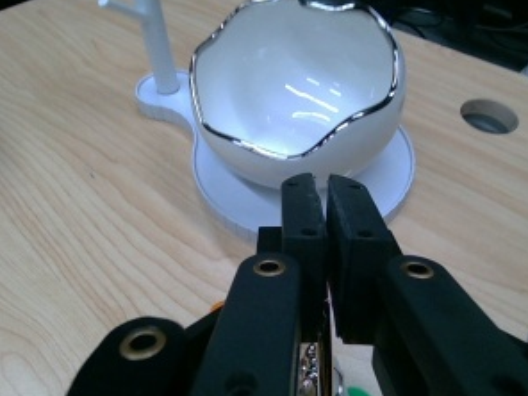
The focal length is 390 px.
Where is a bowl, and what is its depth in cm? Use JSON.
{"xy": [298, 65], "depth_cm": 29.4}
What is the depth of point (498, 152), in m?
0.314
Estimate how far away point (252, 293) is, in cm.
6.5
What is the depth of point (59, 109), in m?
0.355
